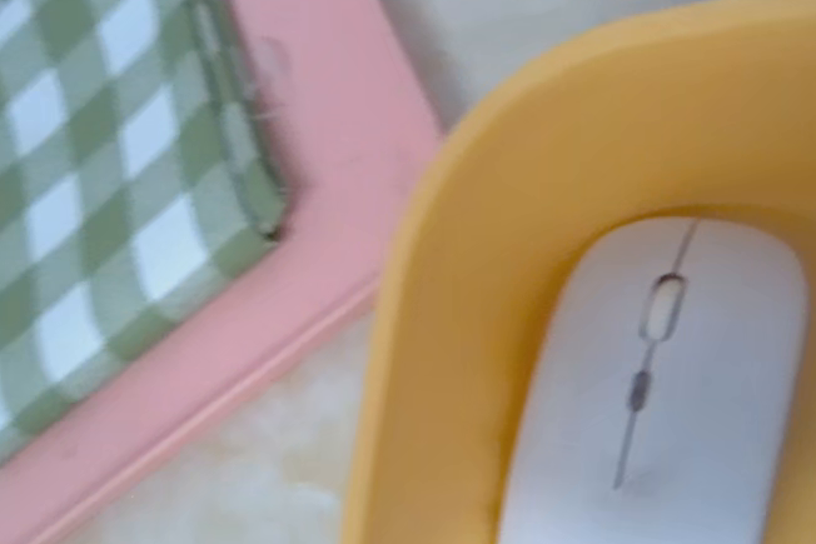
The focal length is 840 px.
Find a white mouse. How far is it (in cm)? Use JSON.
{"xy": [673, 338], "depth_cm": 17.4}
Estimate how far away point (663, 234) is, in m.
0.187
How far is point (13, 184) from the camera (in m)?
0.302
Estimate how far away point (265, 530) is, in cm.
25.2
